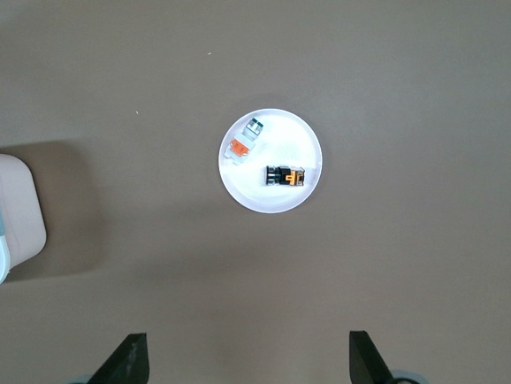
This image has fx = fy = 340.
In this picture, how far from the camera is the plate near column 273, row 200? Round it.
0.63 metres
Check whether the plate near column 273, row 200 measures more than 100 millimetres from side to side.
yes
